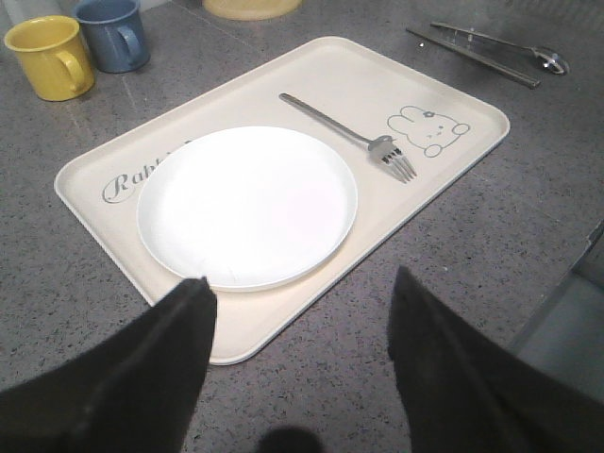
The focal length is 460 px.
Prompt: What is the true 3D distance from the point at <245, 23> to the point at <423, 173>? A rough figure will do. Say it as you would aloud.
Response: Thirty-six centimetres.

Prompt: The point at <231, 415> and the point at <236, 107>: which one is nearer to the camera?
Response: The point at <231, 415>.

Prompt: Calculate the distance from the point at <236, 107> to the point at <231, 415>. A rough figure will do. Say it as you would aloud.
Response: Thirty-two centimetres.

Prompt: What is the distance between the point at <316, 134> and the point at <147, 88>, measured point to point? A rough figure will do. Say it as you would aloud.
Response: Twenty-two centimetres.

